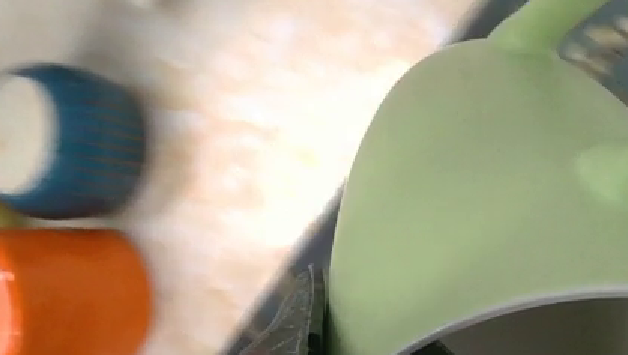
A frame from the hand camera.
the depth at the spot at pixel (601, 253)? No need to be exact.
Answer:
9 centimetres
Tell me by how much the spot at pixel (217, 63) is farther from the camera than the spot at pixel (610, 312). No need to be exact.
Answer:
23 centimetres
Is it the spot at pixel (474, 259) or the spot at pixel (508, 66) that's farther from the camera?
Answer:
The spot at pixel (508, 66)
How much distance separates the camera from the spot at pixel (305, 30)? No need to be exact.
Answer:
34 centimetres
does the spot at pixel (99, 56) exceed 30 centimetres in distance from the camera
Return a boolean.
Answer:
True
